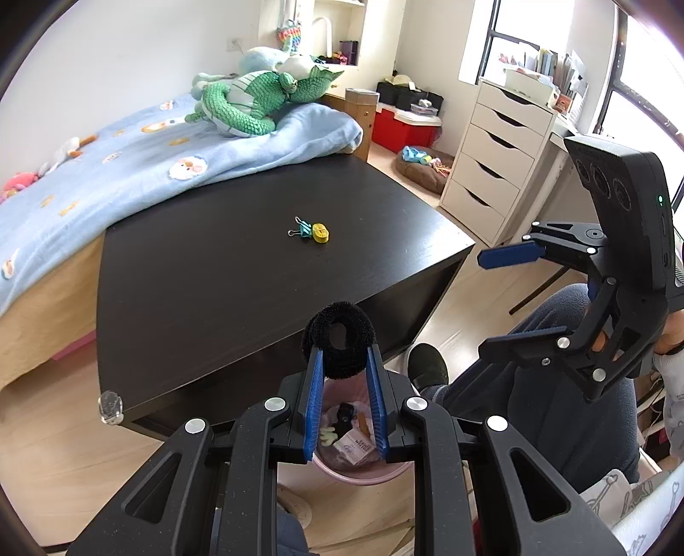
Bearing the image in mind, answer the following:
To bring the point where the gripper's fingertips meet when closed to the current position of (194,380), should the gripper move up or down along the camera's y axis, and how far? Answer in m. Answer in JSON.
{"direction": "down", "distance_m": 0.056}

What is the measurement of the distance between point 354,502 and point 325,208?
60.6 centimetres

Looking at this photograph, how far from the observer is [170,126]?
27.77 inches

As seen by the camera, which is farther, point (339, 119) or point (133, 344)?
point (339, 119)

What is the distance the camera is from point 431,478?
49 mm

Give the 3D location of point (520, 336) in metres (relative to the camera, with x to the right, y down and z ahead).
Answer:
(0.097, 0.026, 0.120)

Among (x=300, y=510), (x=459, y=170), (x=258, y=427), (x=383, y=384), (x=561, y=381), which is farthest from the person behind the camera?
(x=459, y=170)

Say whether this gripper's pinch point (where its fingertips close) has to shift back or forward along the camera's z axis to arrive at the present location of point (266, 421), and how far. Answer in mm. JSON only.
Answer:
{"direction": "back", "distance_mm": 61}

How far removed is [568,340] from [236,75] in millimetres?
953

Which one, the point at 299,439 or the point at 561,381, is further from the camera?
the point at 561,381

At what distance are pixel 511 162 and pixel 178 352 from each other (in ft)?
3.768

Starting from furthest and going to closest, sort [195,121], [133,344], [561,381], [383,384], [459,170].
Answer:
[459,170] > [195,121] > [133,344] > [561,381] > [383,384]

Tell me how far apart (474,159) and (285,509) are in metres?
1.305

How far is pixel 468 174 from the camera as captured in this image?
0.989 metres

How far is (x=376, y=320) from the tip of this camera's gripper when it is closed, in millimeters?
310

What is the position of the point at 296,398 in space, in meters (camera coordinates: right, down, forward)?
(-0.017, 0.038, 0.086)

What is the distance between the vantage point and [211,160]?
0.444 meters

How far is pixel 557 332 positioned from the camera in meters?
0.101

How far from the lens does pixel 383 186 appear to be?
49.6 cm

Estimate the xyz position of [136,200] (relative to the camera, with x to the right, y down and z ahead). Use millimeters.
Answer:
(-405, -173, 371)

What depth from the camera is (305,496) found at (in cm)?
44.2

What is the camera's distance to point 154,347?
0.773ft

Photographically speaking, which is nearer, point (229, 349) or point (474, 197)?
point (229, 349)

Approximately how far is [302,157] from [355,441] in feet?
2.029

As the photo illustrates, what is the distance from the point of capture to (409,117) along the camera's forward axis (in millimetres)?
1336

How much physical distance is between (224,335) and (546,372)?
0.348 meters

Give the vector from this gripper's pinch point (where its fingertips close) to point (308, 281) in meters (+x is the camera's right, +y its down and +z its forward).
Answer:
(-0.044, -0.045, 0.190)
